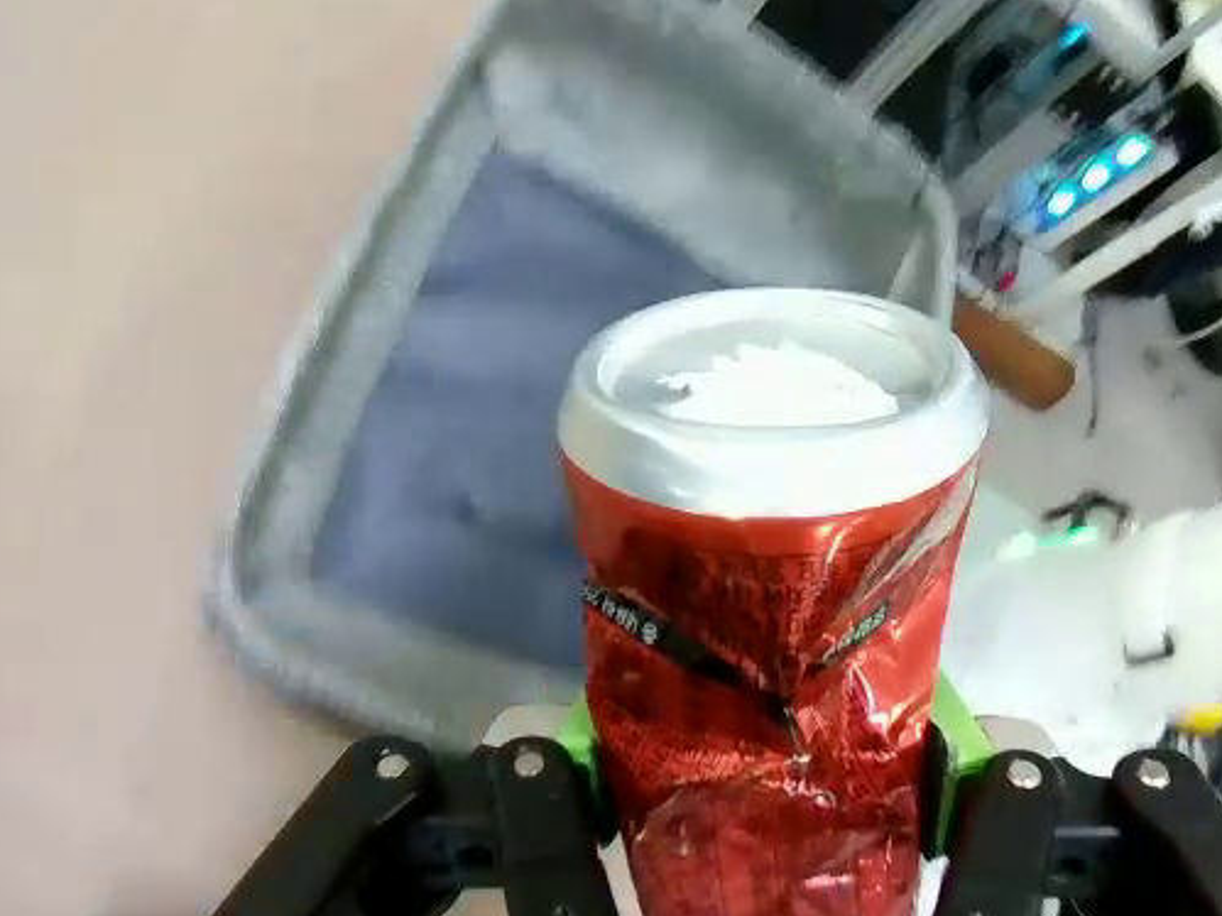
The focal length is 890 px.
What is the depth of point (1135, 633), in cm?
47.2
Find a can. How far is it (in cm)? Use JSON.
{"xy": [772, 446], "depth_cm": 9.2}
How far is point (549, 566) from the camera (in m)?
0.339
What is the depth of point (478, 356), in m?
0.349
